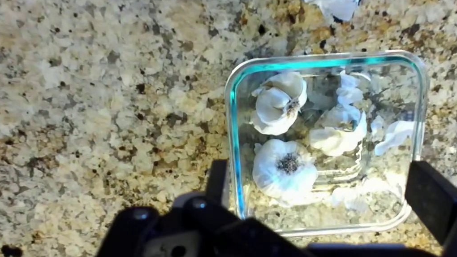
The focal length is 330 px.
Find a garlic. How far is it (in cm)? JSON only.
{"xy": [280, 94], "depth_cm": 29.0}
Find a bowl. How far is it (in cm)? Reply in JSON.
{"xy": [352, 202], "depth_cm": 37.0}
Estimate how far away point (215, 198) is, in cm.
12.4
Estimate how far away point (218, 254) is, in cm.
9.7
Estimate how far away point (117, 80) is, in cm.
31.3
